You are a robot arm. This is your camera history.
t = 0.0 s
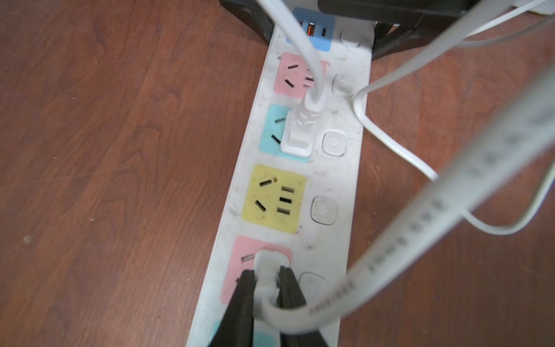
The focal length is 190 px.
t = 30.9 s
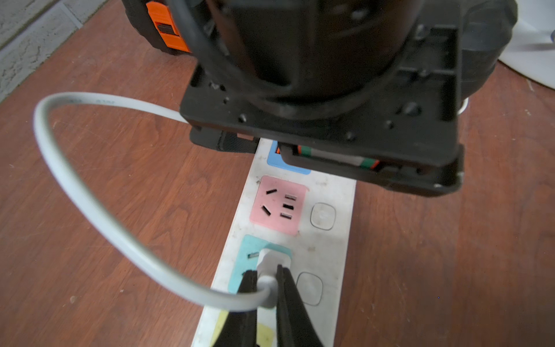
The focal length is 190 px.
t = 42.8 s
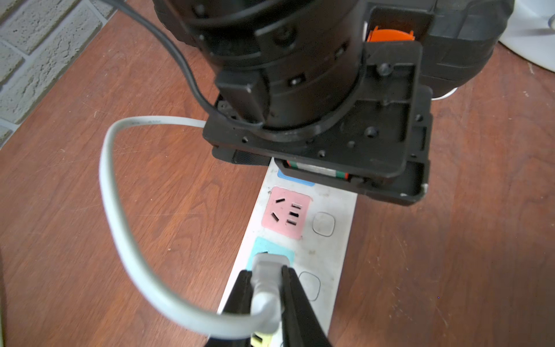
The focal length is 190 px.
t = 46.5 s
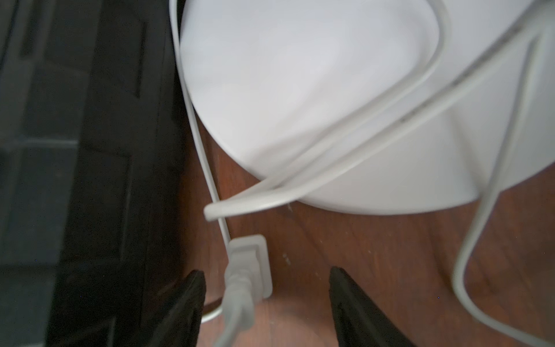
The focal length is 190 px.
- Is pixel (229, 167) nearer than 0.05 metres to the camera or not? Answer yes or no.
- No.
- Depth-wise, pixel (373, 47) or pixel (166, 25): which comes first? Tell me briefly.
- Looks like pixel (373, 47).
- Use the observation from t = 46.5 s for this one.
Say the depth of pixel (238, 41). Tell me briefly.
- Approximately 0.102 metres.
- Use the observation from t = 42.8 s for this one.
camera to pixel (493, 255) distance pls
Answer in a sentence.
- I'd estimate 0.151 metres.
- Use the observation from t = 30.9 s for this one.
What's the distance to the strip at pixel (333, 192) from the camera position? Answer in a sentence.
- Its depth is about 0.138 metres.
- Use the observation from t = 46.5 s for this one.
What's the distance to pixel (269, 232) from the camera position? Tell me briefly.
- Roughly 0.112 metres from the viewpoint.
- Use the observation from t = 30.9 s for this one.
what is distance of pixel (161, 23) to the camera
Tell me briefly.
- Maybe 0.212 metres.
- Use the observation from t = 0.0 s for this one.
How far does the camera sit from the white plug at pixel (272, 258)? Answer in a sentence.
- I'd estimate 0.103 metres.
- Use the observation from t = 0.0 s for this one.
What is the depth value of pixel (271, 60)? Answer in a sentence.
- It's roughly 0.143 metres from the lens.
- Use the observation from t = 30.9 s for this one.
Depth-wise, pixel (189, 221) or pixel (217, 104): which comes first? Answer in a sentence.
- That would be pixel (217, 104).
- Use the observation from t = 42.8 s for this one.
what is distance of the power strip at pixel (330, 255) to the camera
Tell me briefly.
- 0.158 metres from the camera.
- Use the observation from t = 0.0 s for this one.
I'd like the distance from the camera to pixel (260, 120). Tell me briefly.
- Around 0.132 metres.
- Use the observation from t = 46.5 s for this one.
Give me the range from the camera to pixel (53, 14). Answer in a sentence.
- It's about 0.074 metres away.
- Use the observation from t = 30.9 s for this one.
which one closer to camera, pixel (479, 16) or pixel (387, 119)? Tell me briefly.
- Pixel (387, 119), by the look of it.
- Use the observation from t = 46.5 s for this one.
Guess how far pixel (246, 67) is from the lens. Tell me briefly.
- 0.099 metres from the camera.
